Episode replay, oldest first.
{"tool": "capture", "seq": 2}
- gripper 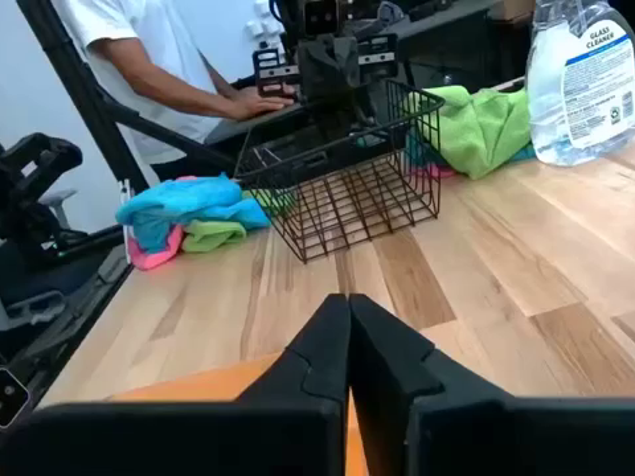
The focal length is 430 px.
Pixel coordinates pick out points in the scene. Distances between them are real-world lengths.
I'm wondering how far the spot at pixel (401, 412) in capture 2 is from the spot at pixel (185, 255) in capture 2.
0.62 metres
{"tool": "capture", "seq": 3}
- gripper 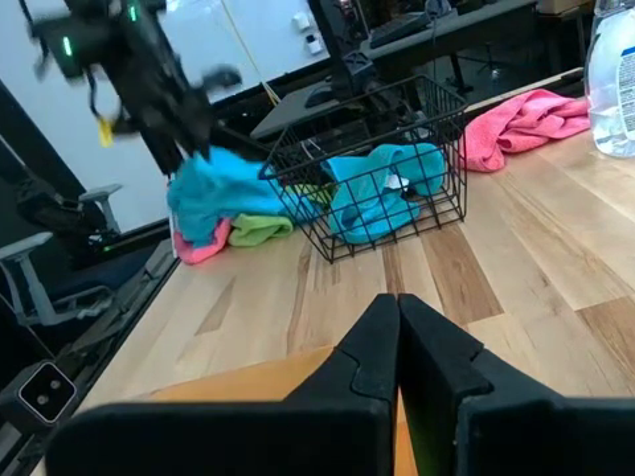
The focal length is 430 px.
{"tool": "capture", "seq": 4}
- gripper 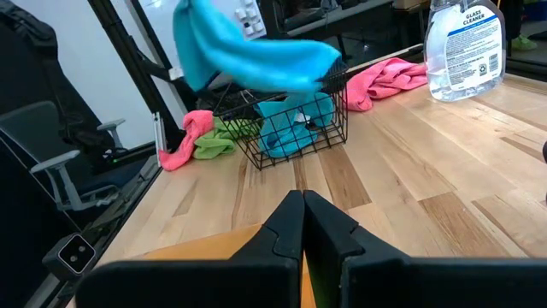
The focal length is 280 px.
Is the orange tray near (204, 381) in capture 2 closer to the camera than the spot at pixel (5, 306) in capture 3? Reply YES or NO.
YES
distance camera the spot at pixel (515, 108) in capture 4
0.39 metres
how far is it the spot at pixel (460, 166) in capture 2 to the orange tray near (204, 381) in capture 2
0.41 metres
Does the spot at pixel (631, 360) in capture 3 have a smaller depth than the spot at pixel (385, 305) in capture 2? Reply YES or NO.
YES
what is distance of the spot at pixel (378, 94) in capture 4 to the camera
0.58 metres
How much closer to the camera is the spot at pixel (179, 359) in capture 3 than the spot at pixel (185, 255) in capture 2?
0.20 metres
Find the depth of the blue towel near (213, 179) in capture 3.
0.62 metres
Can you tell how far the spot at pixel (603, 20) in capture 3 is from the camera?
0.42 metres
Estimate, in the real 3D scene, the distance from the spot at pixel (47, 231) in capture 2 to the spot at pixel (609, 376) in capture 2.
0.93 metres
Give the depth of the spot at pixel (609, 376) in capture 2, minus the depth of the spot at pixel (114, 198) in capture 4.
-1.75 metres
